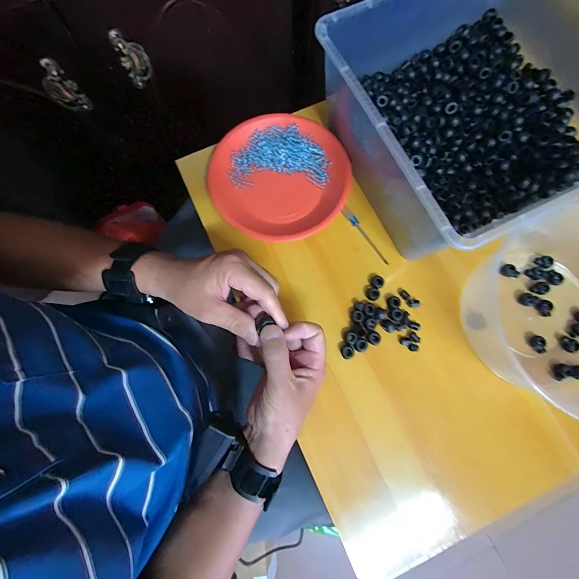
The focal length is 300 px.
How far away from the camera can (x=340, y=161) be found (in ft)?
1.38

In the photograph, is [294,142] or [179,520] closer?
[179,520]

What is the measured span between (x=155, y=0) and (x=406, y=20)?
338 millimetres

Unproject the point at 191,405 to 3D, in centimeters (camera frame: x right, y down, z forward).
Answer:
(-11.0, 12.8, 33.5)

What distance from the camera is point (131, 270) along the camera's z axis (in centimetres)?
30.6

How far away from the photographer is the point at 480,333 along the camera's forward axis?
0.40 metres

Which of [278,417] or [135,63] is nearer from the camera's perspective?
[278,417]

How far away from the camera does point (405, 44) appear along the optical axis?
395mm

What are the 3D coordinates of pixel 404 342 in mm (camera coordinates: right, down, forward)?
(148, 67, 395)

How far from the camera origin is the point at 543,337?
1.292 feet

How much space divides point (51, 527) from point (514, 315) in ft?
1.68

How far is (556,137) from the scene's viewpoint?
1.250 ft

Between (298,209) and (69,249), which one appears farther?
(298,209)

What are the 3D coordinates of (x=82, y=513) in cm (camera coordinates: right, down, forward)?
(-14.4, 15.6, 21.0)

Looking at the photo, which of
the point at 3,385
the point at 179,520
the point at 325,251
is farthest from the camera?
the point at 325,251

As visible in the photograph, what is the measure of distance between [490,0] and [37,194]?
0.81 metres

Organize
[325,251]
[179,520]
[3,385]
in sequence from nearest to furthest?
[3,385] < [179,520] < [325,251]

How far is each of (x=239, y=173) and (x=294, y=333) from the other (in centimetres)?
26.3

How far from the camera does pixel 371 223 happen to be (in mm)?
430

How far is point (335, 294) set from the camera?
41.3 centimetres

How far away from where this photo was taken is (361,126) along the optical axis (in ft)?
1.40

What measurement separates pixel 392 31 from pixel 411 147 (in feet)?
0.47

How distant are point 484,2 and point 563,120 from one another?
185mm
